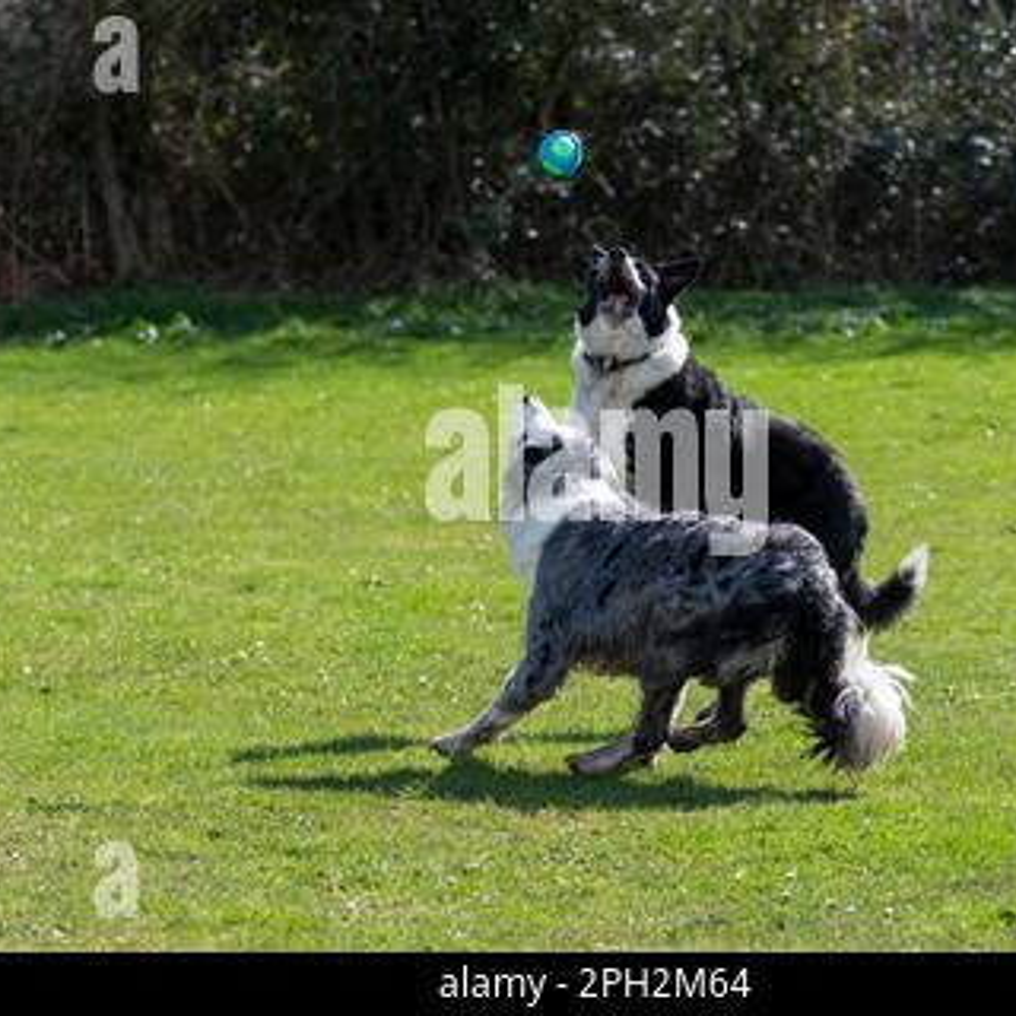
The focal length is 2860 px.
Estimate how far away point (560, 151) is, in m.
15.109
